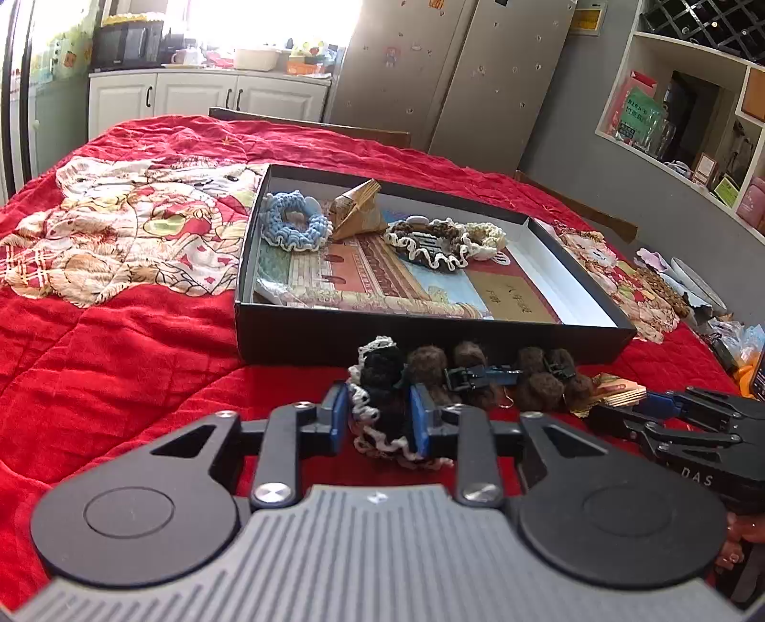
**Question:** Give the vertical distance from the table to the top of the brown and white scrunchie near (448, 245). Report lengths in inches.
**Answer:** 1.1 inches

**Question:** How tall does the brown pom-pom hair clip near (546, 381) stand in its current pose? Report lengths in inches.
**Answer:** 1.0 inches

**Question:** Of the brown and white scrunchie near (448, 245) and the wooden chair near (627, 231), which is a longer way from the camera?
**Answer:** the wooden chair

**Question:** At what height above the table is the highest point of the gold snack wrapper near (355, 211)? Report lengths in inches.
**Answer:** 2.0 inches

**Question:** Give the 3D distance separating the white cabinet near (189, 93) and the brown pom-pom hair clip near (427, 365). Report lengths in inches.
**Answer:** 73.4 inches

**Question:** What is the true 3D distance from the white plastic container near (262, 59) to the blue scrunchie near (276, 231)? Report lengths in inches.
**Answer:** 68.1 inches

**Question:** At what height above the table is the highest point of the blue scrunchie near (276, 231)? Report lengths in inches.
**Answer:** 1.2 inches

